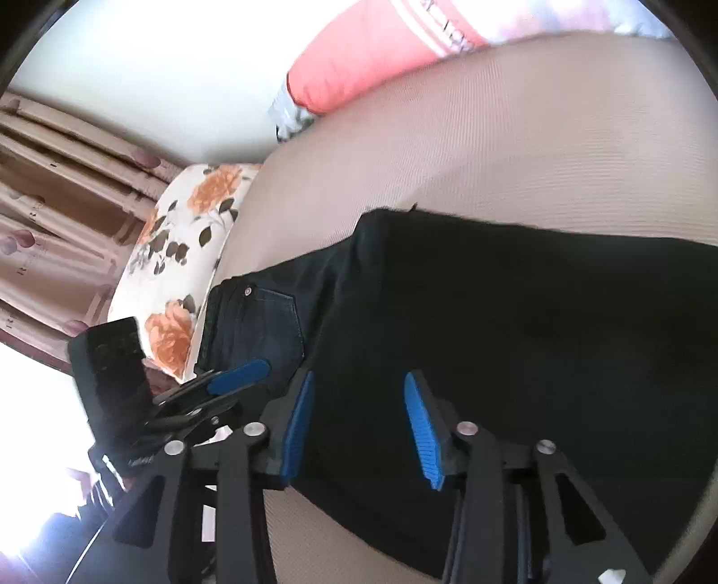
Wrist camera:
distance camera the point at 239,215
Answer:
approximately 61.4 centimeters
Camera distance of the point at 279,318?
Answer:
approximately 27.7 centimeters
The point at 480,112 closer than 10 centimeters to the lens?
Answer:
no
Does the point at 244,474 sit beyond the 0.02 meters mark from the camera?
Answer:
yes
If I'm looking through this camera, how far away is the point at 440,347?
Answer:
approximately 16.7 centimeters
